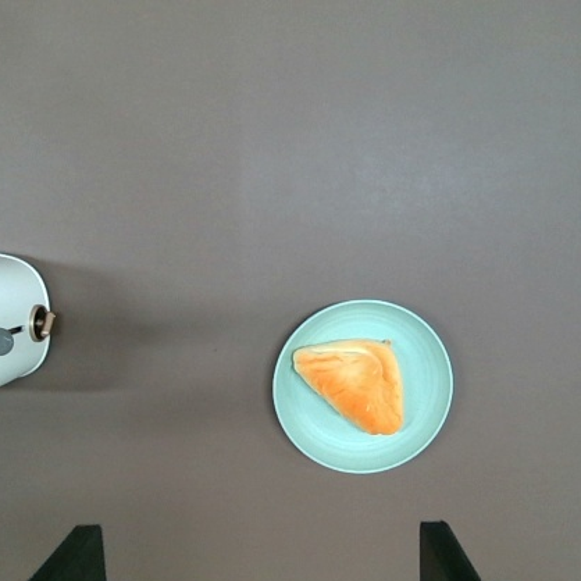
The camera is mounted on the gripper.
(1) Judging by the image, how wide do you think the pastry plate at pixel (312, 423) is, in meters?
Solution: 0.200 m.
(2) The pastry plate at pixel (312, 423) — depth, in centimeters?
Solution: 60.9 cm.
